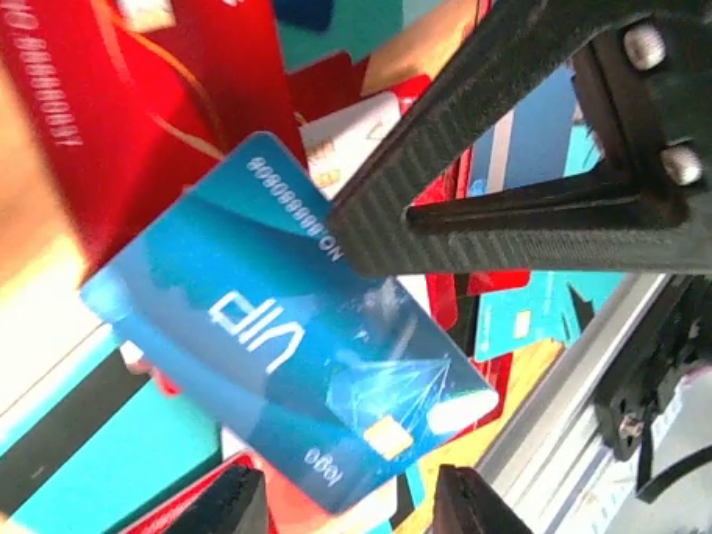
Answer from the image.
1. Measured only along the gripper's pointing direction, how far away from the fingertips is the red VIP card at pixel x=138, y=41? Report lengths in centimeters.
5.3
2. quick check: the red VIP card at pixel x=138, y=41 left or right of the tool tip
left
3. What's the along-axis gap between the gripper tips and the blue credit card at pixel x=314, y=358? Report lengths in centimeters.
4.6
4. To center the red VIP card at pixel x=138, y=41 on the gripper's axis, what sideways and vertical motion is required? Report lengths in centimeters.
left 4.1 / up 6.3
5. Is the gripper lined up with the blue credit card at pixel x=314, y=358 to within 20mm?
yes
